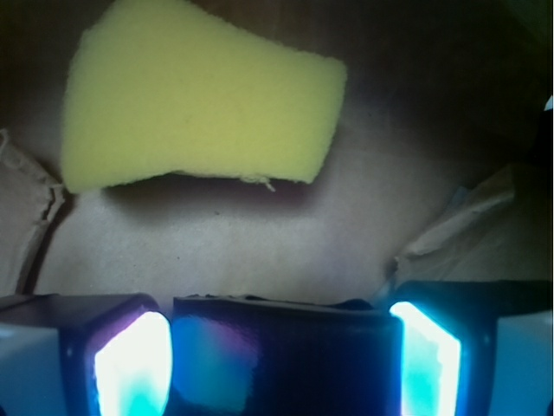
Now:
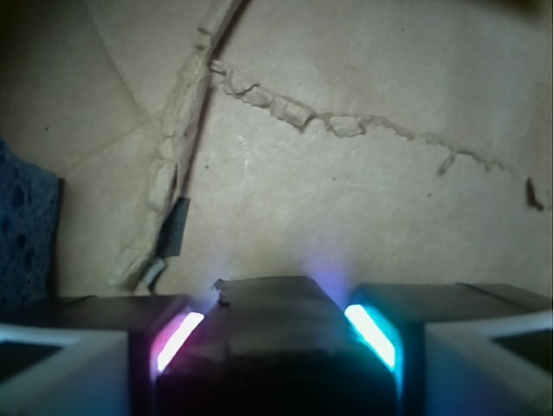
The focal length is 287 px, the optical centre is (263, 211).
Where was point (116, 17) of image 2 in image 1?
out of view
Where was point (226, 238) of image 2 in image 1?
out of view
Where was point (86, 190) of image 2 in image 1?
out of view
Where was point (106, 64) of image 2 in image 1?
out of view
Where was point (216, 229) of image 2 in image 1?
out of view
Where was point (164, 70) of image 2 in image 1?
out of view
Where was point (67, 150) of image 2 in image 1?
out of view
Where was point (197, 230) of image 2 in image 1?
out of view
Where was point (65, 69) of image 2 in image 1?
out of view
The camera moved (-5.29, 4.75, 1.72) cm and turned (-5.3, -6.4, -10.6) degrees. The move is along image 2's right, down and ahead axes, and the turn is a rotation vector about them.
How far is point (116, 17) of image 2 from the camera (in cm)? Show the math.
Match in image 1: out of view, so can't triangulate
Depth ~ 7.2 cm
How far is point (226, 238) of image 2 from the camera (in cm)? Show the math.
Match in image 1: out of view, so can't triangulate
Depth ~ 6.7 cm
